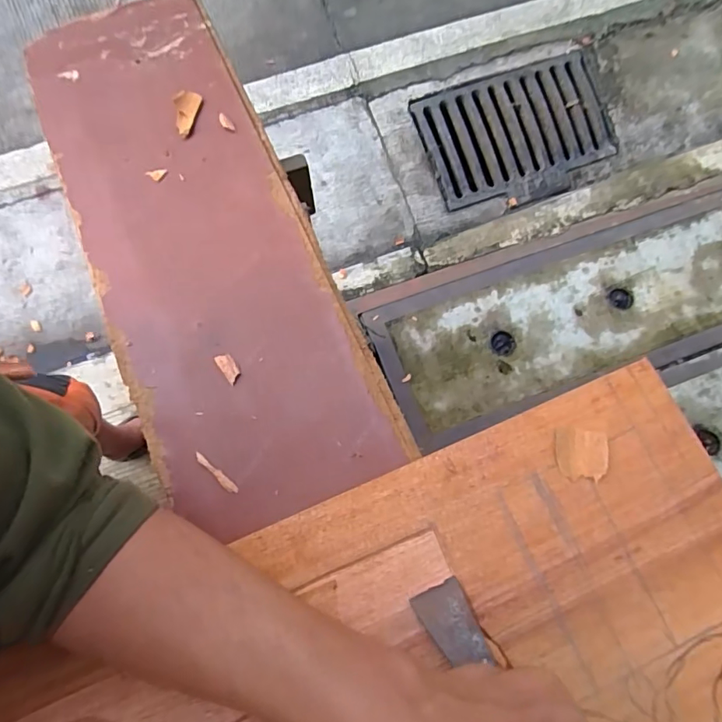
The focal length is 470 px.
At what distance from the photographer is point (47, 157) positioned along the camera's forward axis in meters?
1.313

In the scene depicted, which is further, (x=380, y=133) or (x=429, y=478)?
(x=380, y=133)

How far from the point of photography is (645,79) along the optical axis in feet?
5.020

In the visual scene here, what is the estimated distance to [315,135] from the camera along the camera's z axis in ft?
4.653

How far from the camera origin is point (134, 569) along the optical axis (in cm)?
26.5

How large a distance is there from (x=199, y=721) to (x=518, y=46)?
1.830 m

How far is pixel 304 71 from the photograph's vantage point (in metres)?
1.423

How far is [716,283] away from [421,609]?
4.866 ft

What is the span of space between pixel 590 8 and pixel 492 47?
0.351m

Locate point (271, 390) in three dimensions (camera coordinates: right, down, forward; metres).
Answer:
(-0.075, 0.024, 0.397)

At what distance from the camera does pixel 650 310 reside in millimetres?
1342

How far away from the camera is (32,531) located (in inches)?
9.65

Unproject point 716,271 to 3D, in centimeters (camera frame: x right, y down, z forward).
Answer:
(103.1, -26.0, 137.1)

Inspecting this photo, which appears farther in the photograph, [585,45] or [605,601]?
[585,45]

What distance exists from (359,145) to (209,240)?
1150mm

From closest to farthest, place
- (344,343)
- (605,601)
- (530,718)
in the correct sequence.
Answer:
1. (530,718)
2. (605,601)
3. (344,343)

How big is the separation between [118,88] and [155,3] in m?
0.117

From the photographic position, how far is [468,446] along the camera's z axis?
0.355 m

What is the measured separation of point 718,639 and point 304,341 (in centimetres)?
36.7

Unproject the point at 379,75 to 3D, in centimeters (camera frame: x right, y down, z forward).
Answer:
(5.6, -87.7, 145.7)

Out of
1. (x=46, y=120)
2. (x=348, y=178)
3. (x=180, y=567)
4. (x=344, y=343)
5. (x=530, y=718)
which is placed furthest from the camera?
(x=348, y=178)

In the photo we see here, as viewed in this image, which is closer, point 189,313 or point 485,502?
point 485,502

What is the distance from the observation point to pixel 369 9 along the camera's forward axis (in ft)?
4.790
